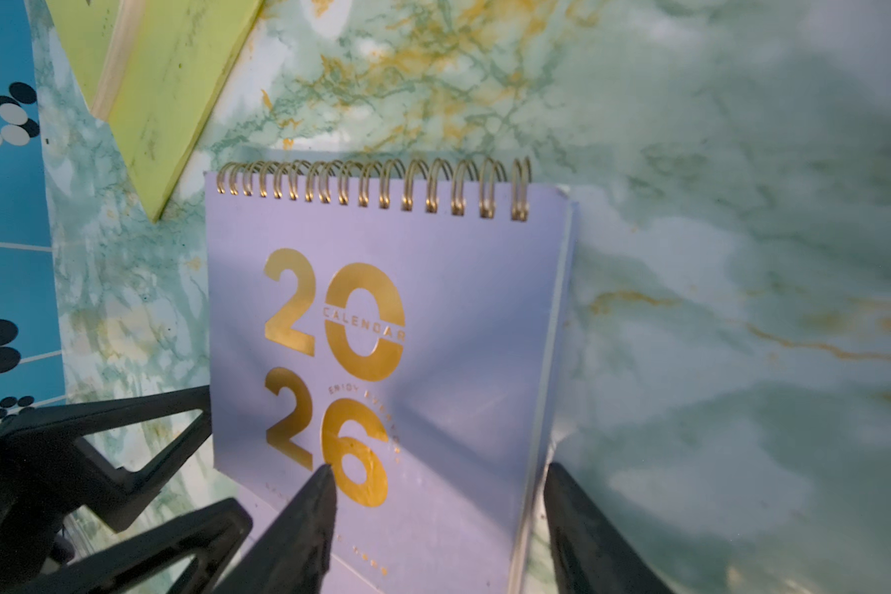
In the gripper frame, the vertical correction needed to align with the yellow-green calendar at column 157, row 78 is 104 millimetres up.
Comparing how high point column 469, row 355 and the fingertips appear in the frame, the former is higher.
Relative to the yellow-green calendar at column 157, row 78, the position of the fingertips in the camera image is lower.
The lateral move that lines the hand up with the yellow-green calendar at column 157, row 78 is 151 millimetres left.
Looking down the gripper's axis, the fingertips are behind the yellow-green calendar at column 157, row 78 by 147 millimetres.
